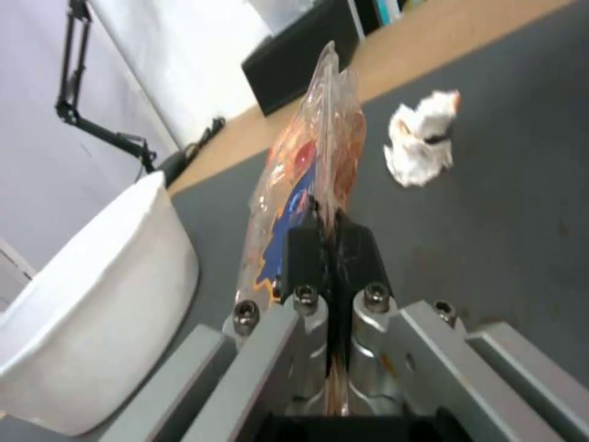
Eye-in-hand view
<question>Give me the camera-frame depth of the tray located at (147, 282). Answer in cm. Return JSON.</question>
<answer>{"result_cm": 27.8}</answer>
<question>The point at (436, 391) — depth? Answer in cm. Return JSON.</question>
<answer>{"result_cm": 6.9}</answer>
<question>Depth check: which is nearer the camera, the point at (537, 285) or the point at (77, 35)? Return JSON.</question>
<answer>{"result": "point at (537, 285)"}</answer>
